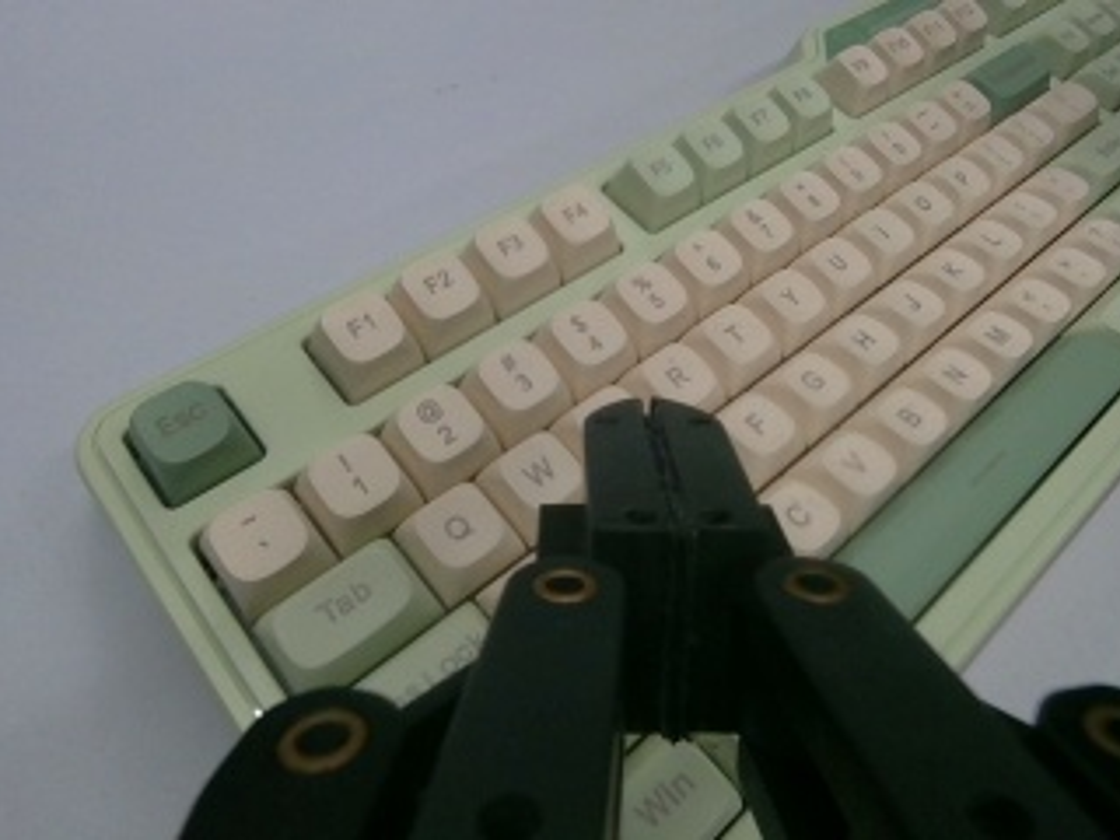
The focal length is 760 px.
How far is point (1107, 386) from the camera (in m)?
0.174
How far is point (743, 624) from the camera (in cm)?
7.3
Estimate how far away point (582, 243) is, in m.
0.174
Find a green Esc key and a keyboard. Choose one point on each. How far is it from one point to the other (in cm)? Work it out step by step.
Green Esc key: at (194, 446), depth ≈ 13.5 cm
Keyboard: at (929, 260), depth ≈ 19.1 cm
Gap across the image ≈ 16.4 cm
Depth gap = 19.1 - 13.5 = 5.6 cm
Distance = √(gap across the image² + depth gap²) = √(16.4² + 5.6²) = 17.3 cm
